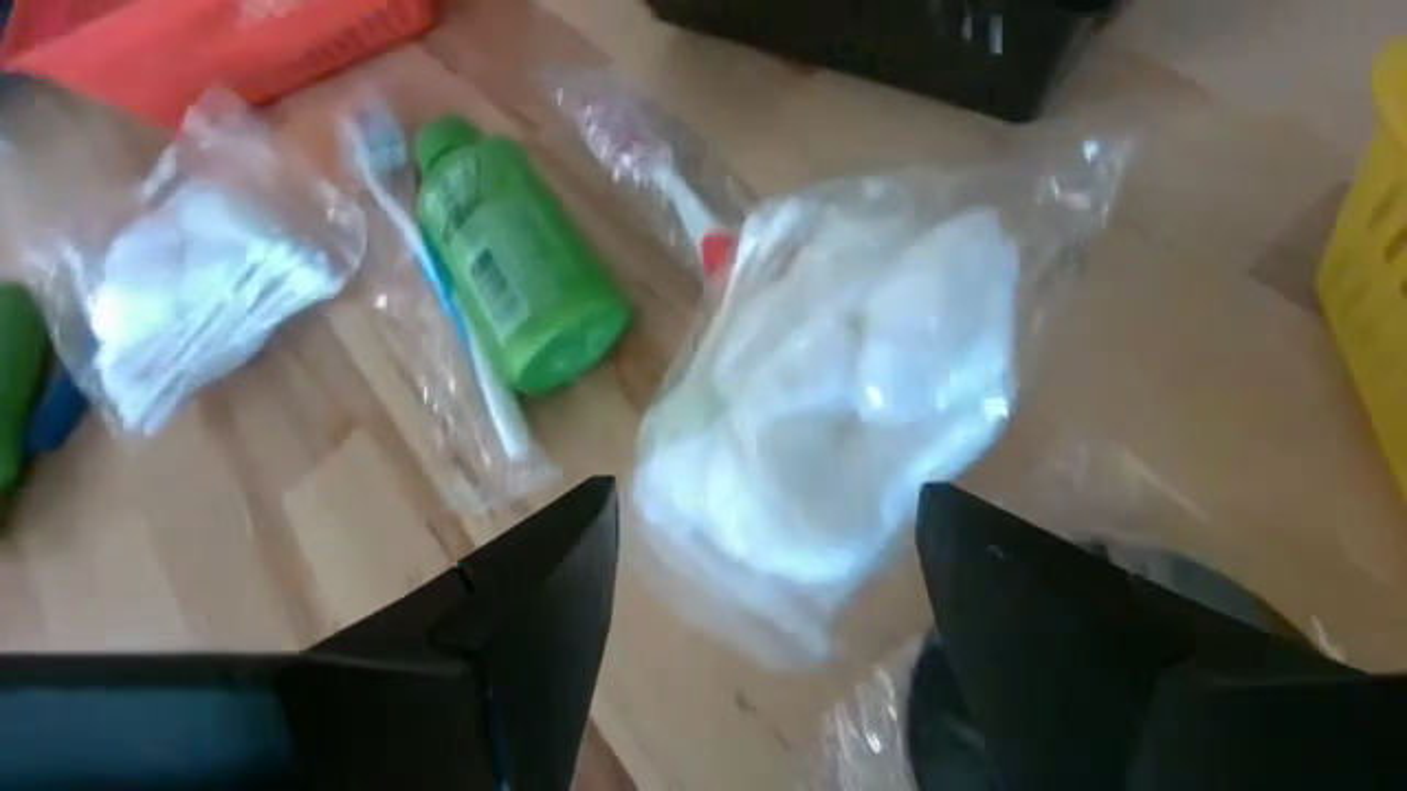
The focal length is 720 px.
In reality, the green bottle seen at (539,297) is 3.9 centimetres wide.
A string stretched from the green bottle seen at (539,297) to the toothbrush seen at (374,139) would measure 11.9 centimetres.
